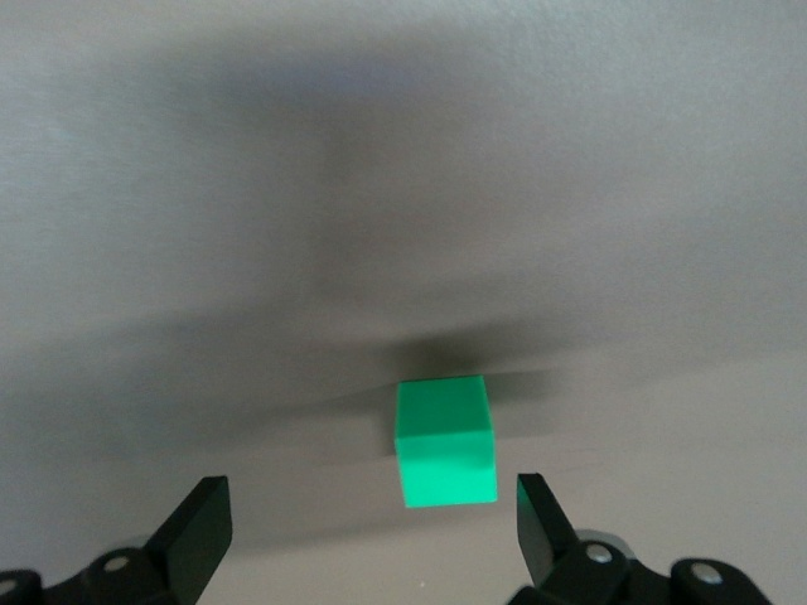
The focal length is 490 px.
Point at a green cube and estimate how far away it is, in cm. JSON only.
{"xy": [444, 427], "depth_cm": 18.3}
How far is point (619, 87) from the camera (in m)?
0.157
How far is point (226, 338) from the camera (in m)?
0.201
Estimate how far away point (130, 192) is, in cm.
17.4
